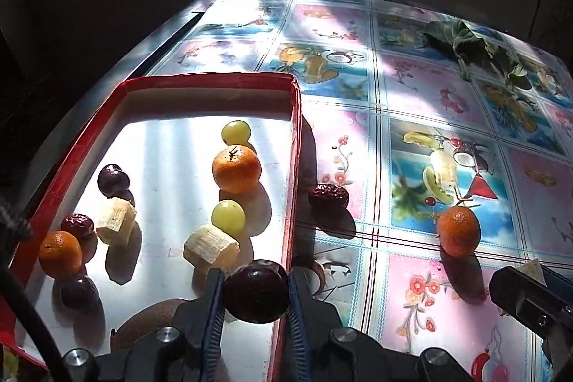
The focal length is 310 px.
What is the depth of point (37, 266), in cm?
20.1
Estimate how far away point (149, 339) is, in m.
0.075
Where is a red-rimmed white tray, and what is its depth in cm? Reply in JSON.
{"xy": [159, 127], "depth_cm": 29.5}
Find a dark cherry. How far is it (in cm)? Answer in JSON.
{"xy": [255, 291], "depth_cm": 10.8}
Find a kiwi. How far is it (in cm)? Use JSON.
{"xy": [159, 315], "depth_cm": 14.3}
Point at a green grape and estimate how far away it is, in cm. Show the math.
Position in the image: (228, 217)
Endpoints: (214, 207), (245, 226)
Apparent span = √((245 - 214)² + (226 - 207)²) = 36 px
Actual span ≈ 2.4 cm
Distance = focal length · actual span / apparent span = 310 · 2.4 / 36 = 20.7 cm
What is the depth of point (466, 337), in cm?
15.2
